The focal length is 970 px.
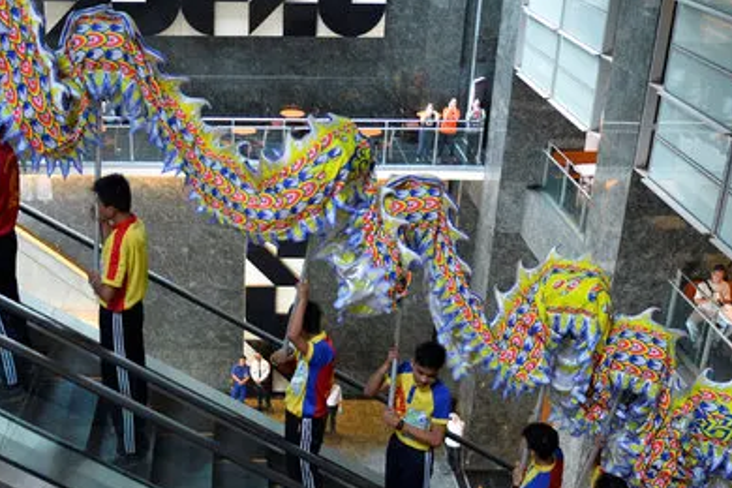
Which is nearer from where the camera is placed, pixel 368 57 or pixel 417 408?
pixel 417 408

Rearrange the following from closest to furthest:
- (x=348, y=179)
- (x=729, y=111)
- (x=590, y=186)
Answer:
(x=348, y=179) → (x=729, y=111) → (x=590, y=186)

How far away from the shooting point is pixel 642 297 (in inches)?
342

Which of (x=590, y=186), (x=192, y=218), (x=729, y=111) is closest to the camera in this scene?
(x=729, y=111)

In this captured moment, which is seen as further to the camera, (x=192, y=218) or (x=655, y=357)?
(x=192, y=218)

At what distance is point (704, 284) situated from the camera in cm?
806

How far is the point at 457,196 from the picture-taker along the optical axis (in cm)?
1342

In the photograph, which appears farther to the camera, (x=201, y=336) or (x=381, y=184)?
(x=201, y=336)

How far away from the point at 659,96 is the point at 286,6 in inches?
243

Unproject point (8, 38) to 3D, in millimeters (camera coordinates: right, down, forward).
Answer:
(-1586, -911, 4316)

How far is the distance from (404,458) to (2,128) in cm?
247

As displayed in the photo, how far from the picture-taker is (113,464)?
4326 mm

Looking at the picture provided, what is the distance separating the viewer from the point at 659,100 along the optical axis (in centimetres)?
826

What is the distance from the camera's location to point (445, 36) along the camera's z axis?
13.4 m

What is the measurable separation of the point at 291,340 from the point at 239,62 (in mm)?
9092

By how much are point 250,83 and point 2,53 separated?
916 centimetres

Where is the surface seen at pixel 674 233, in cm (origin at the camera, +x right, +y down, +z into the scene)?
(270, -9, 857)

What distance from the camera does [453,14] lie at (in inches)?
524

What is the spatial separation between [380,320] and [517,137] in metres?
3.36

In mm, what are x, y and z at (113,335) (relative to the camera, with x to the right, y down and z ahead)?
(-1208, 436, 4633)

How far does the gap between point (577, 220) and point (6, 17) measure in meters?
7.28

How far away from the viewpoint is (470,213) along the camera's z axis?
1354 centimetres

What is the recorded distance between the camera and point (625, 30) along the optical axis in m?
8.53
